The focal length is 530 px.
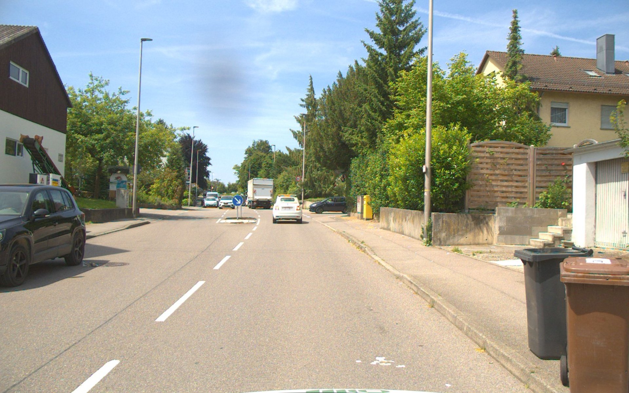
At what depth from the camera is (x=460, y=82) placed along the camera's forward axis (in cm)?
1958

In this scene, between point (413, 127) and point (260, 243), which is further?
point (413, 127)

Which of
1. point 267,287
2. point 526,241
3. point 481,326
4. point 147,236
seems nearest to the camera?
point 481,326

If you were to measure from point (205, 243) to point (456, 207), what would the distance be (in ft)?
25.4

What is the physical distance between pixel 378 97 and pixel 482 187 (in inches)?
564

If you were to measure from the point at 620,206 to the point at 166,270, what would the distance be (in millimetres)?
10580

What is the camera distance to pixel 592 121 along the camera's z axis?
30318 millimetres

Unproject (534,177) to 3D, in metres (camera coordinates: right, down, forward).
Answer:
(6.06, -0.43, 14.90)

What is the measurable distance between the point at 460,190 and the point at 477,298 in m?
8.36

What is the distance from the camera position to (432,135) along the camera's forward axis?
653 inches

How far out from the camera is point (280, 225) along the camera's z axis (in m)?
26.2

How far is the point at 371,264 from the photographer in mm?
11652

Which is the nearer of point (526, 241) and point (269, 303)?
point (269, 303)

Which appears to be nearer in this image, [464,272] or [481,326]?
[481,326]

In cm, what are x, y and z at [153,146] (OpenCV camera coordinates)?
(-1058, -287, 3369)

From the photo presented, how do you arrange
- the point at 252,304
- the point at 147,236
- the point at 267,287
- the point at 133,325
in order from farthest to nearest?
the point at 147,236 → the point at 267,287 → the point at 252,304 → the point at 133,325

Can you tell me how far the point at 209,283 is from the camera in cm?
912

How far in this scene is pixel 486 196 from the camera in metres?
15.5

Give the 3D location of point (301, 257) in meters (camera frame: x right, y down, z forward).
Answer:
(-0.44, 1.48, 12.88)

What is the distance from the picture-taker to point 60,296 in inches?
310

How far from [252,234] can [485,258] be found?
10594 millimetres

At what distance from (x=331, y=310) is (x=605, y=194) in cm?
959

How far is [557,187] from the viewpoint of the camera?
1532cm
